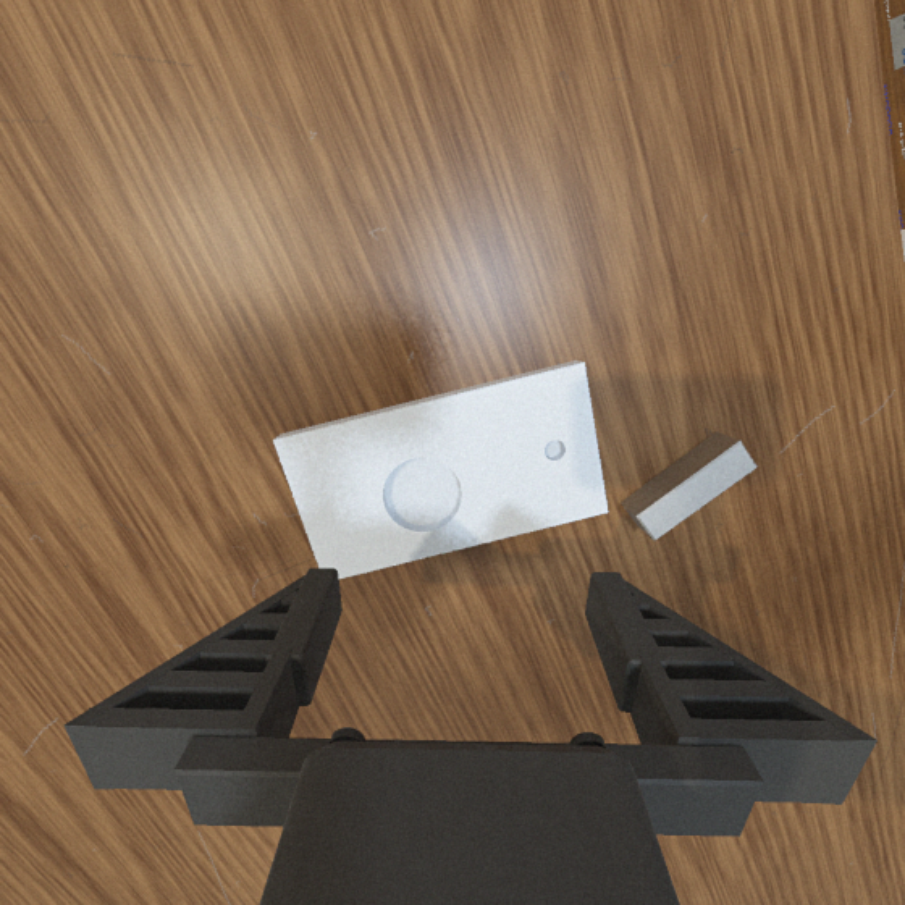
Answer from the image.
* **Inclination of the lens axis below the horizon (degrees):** 74
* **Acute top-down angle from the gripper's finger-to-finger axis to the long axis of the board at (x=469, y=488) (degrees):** 14
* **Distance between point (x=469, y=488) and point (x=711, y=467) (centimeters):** 9.8
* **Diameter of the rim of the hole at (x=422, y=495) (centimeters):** 3.2
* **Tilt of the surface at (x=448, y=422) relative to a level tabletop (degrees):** 0
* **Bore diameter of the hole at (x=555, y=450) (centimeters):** 0.9
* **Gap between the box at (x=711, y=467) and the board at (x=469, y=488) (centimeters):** 0.9
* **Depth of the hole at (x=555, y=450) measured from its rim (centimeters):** 0.5
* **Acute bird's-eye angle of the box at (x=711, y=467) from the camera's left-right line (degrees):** 39
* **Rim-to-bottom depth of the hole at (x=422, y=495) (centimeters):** 0.7
